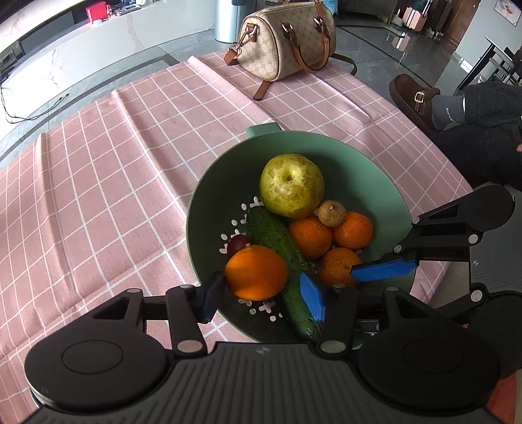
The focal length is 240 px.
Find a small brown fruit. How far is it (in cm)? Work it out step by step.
Location: (331, 214)
Opposite edges: (324, 225), (339, 202)
Apparent size = sqrt((339 - 324)**2 + (225 - 202)**2) = 27 px
Real size ~ 2.6 cm
Distance = focal length * real size / apparent size = 240 * 2.6 / 27 = 23.1 cm
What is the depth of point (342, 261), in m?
0.22
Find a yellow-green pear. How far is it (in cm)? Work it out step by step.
Location: (291, 185)
Opposite edges: (260, 177), (324, 194)
Apparent size = sqrt((324 - 260)**2 + (194 - 177)**2) = 66 px
Real size ~ 6.0 cm
Distance = focal length * real size / apparent size = 240 * 6.0 / 66 = 21.8 cm
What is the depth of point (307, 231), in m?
0.23
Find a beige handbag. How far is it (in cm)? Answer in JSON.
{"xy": [287, 42], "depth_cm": 33.4}
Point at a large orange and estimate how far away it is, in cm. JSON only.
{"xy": [256, 277], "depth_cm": 14.4}
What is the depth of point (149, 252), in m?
0.24
